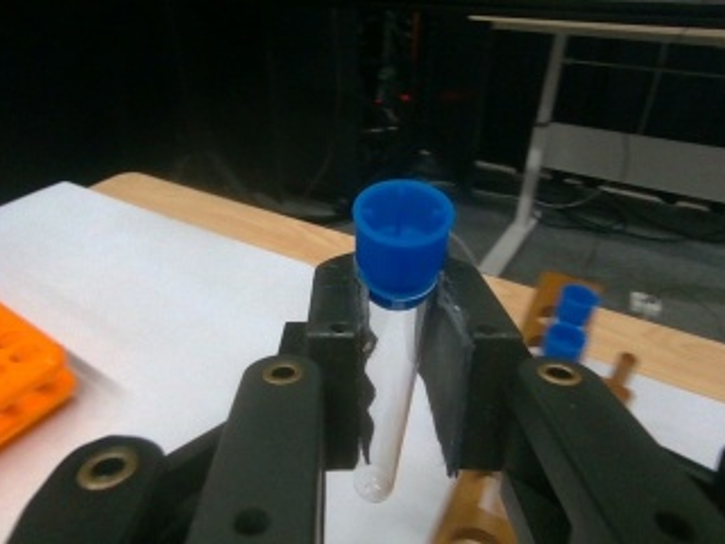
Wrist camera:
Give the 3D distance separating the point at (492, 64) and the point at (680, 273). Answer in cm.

Around 87.6 centimeters.

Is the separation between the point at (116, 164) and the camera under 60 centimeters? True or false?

False.

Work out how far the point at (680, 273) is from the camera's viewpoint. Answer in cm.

Around 157.4 centimeters.

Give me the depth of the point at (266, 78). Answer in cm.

Around 149.4 centimeters.

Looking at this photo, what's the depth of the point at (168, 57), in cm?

Around 149.9 centimeters.

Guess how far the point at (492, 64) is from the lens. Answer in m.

Around 1.500 meters.

